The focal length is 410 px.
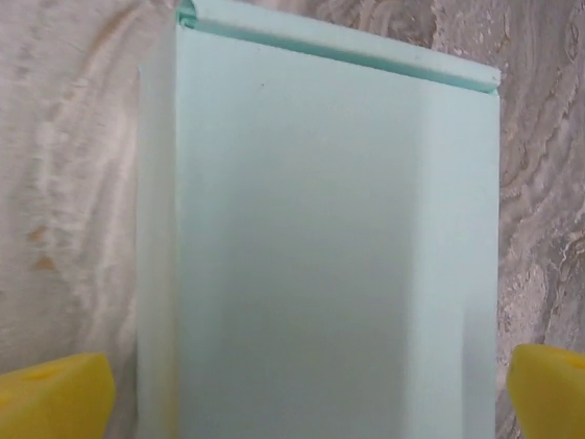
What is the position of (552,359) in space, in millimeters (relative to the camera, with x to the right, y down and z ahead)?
(51, 28, 79)

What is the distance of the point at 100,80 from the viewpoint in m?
0.109

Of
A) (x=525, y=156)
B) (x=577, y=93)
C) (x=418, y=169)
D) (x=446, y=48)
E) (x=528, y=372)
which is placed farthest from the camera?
(x=577, y=93)

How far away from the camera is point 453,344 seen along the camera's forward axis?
113mm

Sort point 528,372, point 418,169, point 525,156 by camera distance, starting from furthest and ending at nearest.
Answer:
point 525,156 → point 418,169 → point 528,372

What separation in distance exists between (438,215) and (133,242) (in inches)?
3.33

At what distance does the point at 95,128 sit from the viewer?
4.29 inches

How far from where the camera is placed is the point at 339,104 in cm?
9.6

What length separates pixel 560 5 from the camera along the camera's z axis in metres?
0.223

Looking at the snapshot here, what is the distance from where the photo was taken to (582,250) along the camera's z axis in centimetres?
24.5

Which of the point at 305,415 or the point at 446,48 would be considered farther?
the point at 446,48

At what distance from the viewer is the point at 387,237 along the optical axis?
102mm

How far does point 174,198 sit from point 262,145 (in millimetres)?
22

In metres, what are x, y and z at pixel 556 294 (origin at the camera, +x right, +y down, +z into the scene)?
(0.154, 0.044, 0.232)

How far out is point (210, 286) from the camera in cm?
8.3

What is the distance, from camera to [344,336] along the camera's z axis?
97mm

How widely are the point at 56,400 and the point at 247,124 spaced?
0.212ft

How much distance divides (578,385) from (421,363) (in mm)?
42

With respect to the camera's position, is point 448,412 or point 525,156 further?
point 525,156

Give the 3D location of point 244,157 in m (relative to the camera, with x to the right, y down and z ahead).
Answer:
(-0.010, -0.013, 0.086)

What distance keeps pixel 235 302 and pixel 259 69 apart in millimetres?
50

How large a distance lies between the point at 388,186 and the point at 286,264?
0.034m

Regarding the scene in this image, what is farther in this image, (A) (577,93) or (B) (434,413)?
(A) (577,93)
